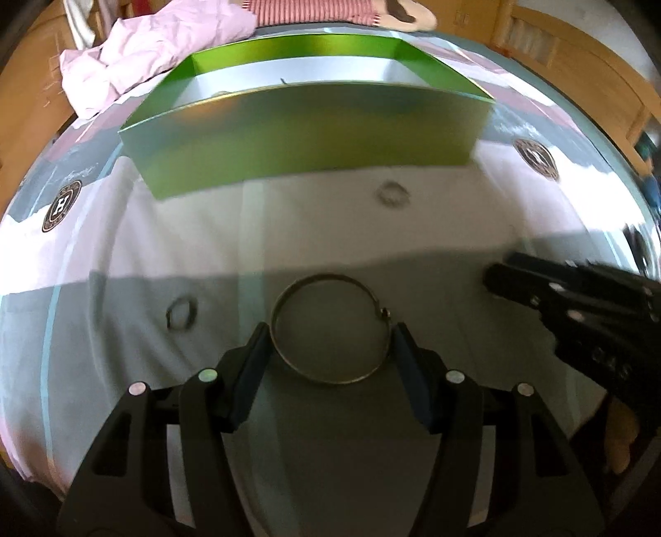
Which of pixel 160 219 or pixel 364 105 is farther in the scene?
pixel 160 219

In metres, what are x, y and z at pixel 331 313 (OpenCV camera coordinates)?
(0.000, 0.027, 0.131)

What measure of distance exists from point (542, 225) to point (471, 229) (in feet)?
0.307

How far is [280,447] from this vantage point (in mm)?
95

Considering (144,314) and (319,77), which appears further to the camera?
(319,77)

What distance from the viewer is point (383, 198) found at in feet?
0.564

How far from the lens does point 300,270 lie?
14.2 cm

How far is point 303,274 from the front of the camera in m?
0.141

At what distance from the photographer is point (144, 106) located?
0.428ft

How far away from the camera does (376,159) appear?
0.180 m

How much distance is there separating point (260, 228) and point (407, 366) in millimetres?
116

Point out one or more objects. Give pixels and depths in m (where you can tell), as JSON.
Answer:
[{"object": "metal bangle", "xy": [331, 329]}, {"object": "small dark ring", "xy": [180, 316]}, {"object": "green box", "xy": [306, 136], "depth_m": 0.153}]

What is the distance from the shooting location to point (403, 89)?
12.9 centimetres

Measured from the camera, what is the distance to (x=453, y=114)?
0.484 ft

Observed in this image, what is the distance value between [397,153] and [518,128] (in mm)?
255

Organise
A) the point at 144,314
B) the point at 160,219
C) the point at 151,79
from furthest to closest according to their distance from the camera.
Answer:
the point at 151,79 > the point at 160,219 > the point at 144,314

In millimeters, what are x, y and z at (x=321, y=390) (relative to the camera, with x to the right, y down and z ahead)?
(-4, 62, 111)

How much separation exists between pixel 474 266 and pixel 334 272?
92mm
